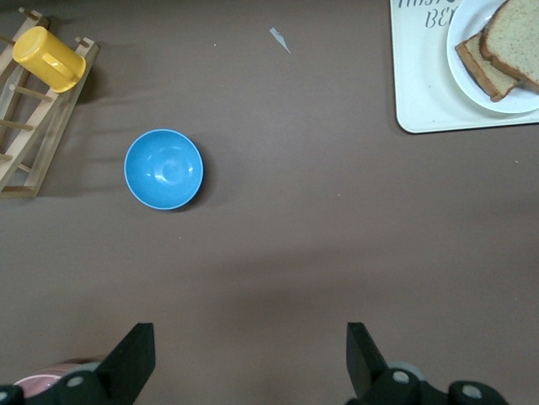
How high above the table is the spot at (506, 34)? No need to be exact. 0.05 metres
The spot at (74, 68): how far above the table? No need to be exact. 0.07 metres
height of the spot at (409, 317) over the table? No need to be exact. 0.00 metres
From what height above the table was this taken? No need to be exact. 0.59 metres
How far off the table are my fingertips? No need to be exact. 0.43 metres
